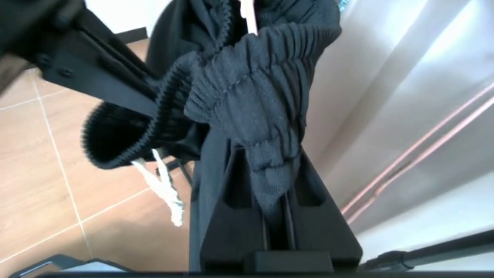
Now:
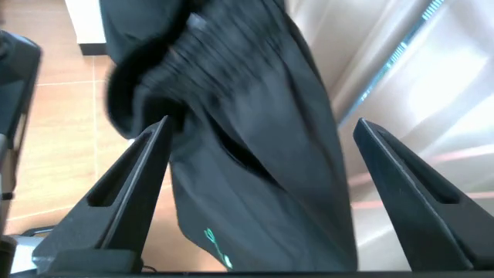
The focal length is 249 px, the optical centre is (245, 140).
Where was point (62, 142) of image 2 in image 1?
[22, 172]
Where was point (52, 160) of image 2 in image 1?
[18, 194]
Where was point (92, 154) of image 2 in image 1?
[60, 177]
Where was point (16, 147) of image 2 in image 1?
out of view
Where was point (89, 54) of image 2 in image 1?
[25, 68]
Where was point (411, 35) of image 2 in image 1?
out of view
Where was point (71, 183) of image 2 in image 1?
[46, 212]
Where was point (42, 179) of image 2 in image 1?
[13, 217]
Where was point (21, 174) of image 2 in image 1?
out of view
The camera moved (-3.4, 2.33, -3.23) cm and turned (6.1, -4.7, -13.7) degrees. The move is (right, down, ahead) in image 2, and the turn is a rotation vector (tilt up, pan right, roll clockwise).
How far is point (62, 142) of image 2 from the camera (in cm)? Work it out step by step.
Same point in image 1: (22, 172)
Lens distortion: too large to triangulate
Depth ≈ 125.8 cm
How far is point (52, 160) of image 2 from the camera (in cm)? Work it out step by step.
Same point in image 1: (18, 194)
Lens distortion: too large to triangulate
Depth ≈ 119.2 cm
